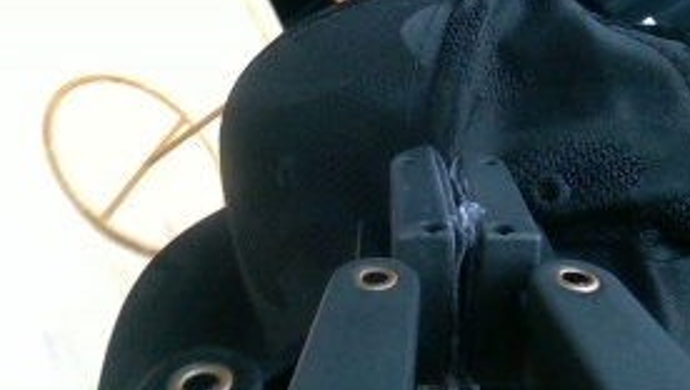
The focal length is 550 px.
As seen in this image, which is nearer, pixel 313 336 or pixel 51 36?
pixel 313 336

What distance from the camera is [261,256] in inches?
5.99

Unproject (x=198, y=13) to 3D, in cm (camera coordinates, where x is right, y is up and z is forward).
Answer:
(-16.3, 20.5, 61.7)

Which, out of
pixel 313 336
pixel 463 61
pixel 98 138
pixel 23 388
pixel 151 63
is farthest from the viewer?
pixel 151 63

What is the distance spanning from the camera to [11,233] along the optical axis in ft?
1.067

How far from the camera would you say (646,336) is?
2.36 inches

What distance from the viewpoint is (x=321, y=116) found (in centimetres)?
14.4

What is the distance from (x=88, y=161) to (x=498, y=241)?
0.377 m

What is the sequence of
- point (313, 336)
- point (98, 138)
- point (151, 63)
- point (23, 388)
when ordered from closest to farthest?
point (313, 336) < point (23, 388) < point (98, 138) < point (151, 63)

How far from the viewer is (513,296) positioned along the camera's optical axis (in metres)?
0.079

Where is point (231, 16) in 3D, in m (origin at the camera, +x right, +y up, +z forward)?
(-0.139, 0.222, 0.676)

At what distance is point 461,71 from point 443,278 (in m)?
0.072

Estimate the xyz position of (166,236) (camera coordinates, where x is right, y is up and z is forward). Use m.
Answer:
(-0.132, -0.030, 0.418)

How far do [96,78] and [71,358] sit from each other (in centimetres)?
22.1

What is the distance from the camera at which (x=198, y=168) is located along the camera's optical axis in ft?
1.595

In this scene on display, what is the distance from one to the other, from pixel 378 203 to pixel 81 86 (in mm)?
366

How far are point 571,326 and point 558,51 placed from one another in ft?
0.344

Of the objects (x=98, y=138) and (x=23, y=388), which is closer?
(x=23, y=388)

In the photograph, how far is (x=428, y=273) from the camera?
0.081 metres

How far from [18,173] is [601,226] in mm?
342

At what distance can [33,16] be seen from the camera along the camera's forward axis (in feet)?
1.372

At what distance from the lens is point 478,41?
142mm

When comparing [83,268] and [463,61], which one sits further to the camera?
[83,268]
